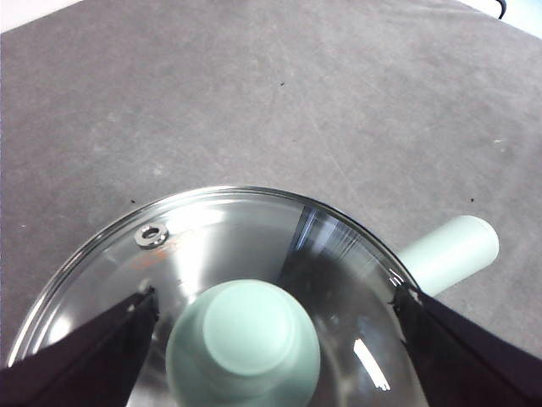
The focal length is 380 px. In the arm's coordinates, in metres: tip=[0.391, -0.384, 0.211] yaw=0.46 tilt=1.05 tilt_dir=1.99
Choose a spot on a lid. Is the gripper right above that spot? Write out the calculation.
Lid: at (195, 241)
Going straight down, the gripper lands at: (280, 296)
Gap right in the image ≈ -0.035 m
Gap up in the image ≈ 0.036 m
Image right, in the arm's axes = (cos(yaw), sin(yaw)) = (cos(0.46), sin(0.46)) = (0.896, 0.444)
Image up, in the arm's axes = (-sin(yaw), cos(yaw)) = (-0.444, 0.896)
Move = gap right · image right + gap up · image up = -0.035 · (0.896, 0.444) + 0.036 · (-0.444, 0.896) = (-0.047, 0.017) m
Target = tip + move = (0.391, -0.384) + (-0.047, 0.017) = (0.344, -0.367) m
Distance to move = √((-0.047)² + 0.017²) = 0.050 m
Lined up (within 0.02 m)? 0.050 ≥ 0.02, so no
